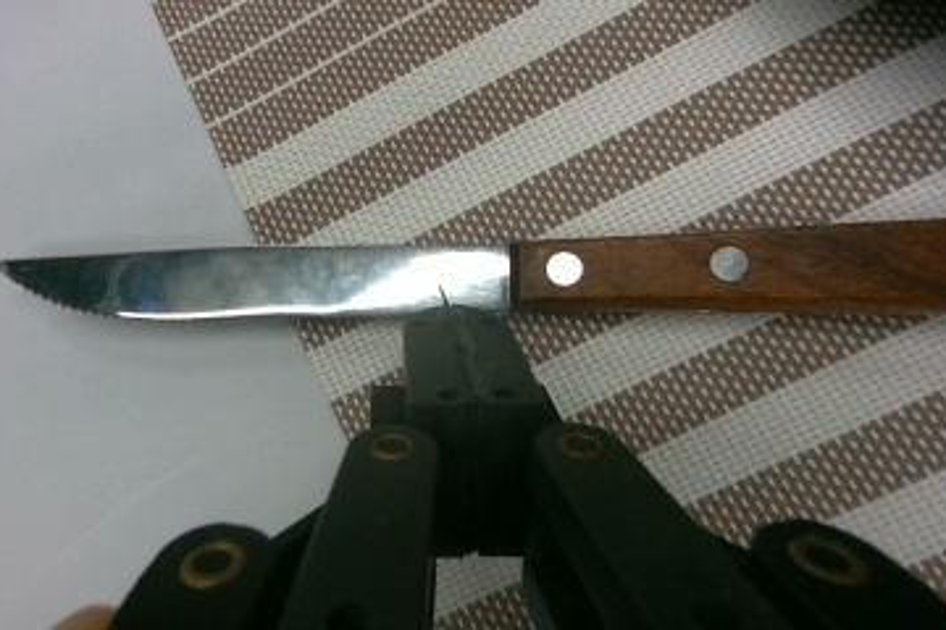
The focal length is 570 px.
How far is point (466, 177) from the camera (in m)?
0.12
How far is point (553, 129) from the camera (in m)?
0.12
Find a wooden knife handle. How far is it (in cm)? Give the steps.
Location: (865, 269)
Edge pixels: (735, 232), (739, 311)
Apparent size = sqrt((739 - 735)^2 + (311 - 232)^2) = 79 px
Real size ≈ 1.2 cm
Distance from the camera = focal length * real size / apparent size = 570 * 1.2 / 79 = 8.7 cm
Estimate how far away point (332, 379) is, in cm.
11.8
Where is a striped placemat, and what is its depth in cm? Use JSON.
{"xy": [421, 122], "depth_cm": 12.3}
